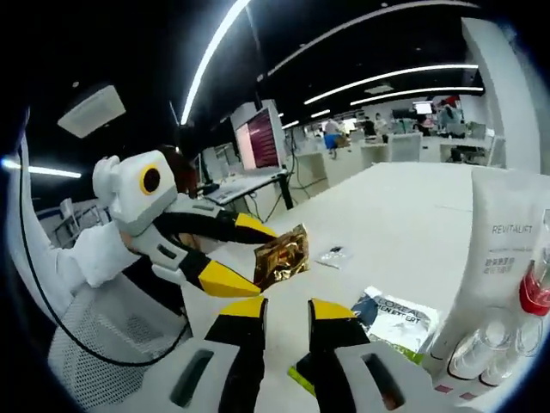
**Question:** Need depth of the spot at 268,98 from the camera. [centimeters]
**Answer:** About 429.9cm from the camera.

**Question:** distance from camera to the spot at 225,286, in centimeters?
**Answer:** 12.4cm or so.

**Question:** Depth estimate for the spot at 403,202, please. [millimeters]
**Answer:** Around 432mm.

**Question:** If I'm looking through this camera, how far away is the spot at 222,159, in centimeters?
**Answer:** Roughly 474.7cm.

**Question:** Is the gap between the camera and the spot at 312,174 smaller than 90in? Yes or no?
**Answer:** No

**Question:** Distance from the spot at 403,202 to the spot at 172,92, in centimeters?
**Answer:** Looks like 338.7cm.

